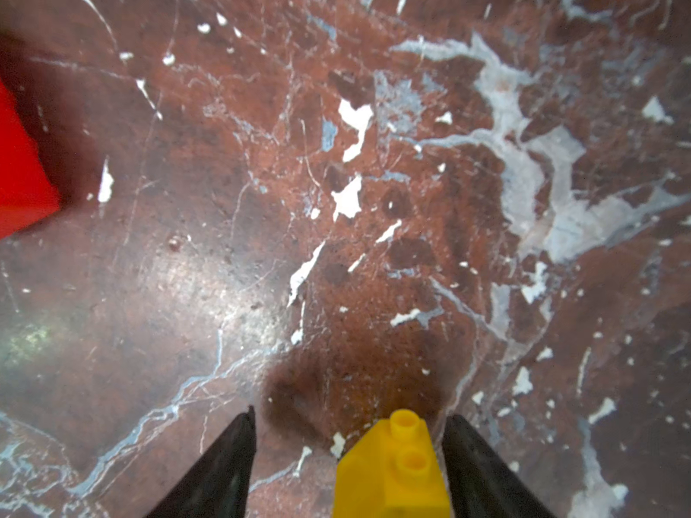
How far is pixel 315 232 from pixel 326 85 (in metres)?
0.043

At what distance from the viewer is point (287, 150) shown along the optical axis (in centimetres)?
9.5

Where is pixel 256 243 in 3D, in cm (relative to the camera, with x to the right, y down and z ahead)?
(-3.0, -0.5, 9.9)

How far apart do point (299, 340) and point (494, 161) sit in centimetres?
8.4

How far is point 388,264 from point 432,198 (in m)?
0.025

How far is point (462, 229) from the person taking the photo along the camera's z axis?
94 mm

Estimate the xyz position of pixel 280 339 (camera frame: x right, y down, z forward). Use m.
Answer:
(-0.023, 0.027, 0.102)

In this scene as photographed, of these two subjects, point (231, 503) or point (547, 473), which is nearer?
point (231, 503)

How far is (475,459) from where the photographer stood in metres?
0.071

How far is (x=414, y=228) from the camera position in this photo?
9.5cm

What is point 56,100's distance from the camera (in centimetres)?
9.8

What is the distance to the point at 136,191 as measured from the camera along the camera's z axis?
0.326 feet

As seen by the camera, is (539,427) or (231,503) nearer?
(231,503)

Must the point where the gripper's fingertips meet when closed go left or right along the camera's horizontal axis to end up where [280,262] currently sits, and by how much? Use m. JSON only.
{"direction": "left", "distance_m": 0.021}

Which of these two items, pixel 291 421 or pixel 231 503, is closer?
pixel 231 503

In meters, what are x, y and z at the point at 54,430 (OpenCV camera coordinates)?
(-0.113, 0.062, 0.112)

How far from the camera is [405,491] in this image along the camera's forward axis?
0.243 ft

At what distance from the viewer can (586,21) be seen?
86 mm

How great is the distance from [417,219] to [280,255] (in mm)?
47

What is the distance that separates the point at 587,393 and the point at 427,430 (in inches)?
2.15

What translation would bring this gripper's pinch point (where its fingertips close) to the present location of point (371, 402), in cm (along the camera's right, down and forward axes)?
(1.0, -0.4, 0.9)

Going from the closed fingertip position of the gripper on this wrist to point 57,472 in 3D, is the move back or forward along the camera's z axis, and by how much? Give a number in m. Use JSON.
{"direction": "forward", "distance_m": 0.020}

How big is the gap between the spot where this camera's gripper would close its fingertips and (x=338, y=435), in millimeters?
14

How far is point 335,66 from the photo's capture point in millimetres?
91

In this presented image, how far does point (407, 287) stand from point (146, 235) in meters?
0.091
